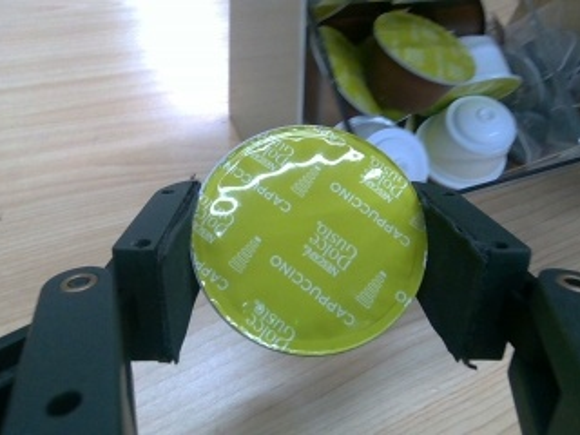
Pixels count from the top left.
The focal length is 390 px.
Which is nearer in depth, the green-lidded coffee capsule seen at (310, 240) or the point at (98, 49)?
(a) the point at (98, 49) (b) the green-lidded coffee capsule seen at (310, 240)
b

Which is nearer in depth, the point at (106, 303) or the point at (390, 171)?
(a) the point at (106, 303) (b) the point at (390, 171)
a

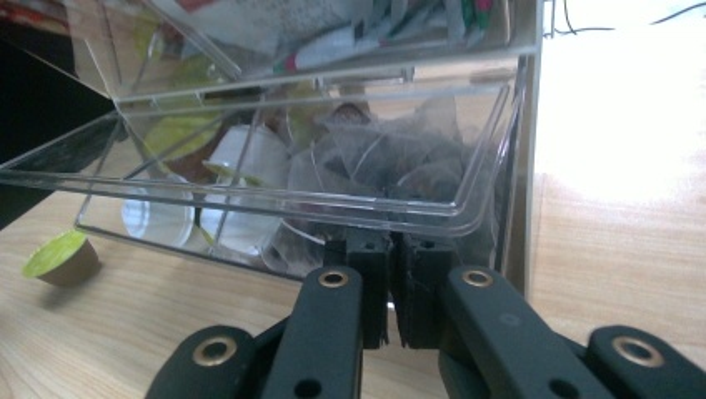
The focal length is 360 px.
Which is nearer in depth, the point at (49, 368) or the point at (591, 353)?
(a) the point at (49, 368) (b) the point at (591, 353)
b

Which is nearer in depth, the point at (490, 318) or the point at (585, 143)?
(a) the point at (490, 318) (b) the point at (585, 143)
a

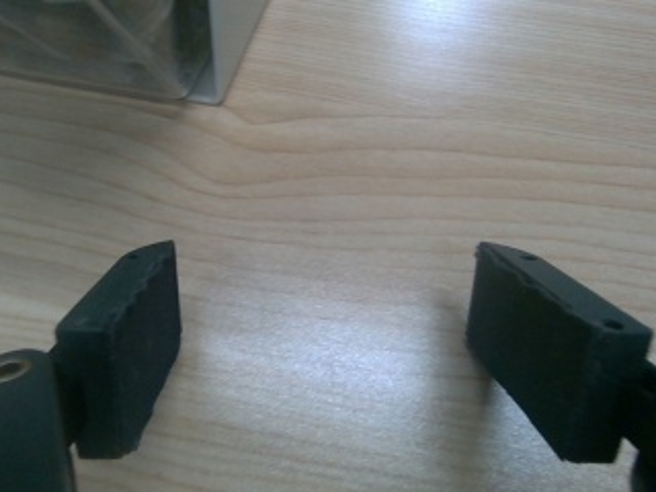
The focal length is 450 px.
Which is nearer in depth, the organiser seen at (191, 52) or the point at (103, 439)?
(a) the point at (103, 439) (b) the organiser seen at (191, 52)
a

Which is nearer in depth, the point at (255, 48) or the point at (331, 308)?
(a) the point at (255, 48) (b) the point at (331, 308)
b

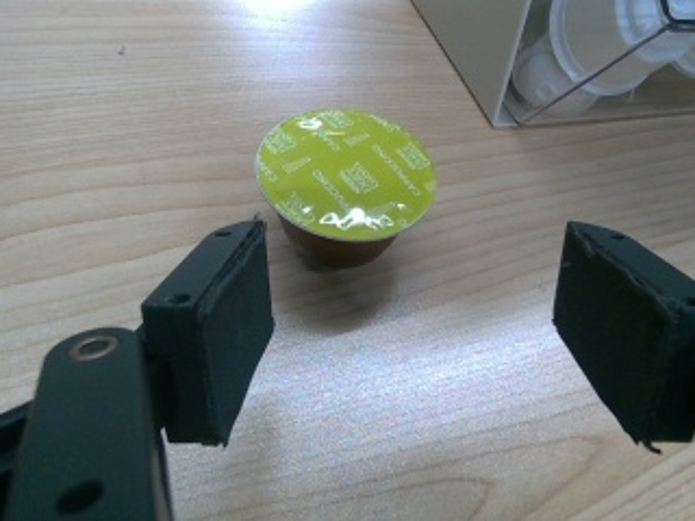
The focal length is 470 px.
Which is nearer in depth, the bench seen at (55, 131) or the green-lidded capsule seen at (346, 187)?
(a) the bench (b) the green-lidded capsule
b

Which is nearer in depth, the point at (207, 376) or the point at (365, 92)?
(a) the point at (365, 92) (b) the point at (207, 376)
b

